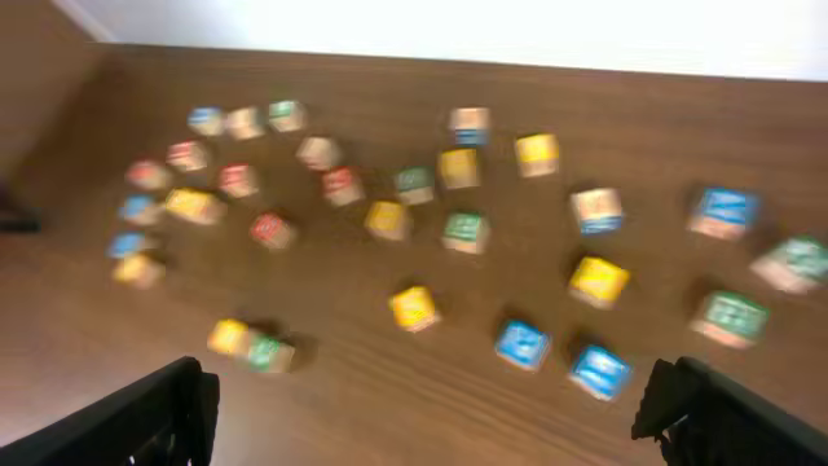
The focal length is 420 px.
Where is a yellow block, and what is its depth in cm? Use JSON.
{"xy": [228, 334], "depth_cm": 45.4}
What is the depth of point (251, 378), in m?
0.46
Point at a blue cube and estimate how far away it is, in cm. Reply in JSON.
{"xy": [522, 348], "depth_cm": 36.3}
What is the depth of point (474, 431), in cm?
37.2
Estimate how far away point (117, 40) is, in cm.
89.7
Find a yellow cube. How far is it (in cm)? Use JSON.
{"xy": [412, 304], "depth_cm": 41.1}
